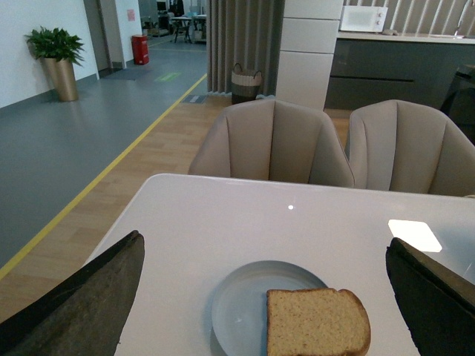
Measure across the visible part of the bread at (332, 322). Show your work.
Real size ≈ 14.0 cm
Opposite edges: (267, 322), (369, 322)
Size in pixels = 369 - 267 = 102 px
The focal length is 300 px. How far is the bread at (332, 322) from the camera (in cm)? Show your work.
Distance from the camera = focal length * real size / size in pixels = 300 * 14.0 / 102 = 41.2 cm
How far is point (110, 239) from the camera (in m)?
0.61
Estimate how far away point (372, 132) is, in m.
0.89
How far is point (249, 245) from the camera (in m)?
0.60
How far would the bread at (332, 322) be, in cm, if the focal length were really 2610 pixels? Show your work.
Distance from the camera = focal length * real size / size in pixels = 2610 * 14.0 / 102 = 358.2 cm
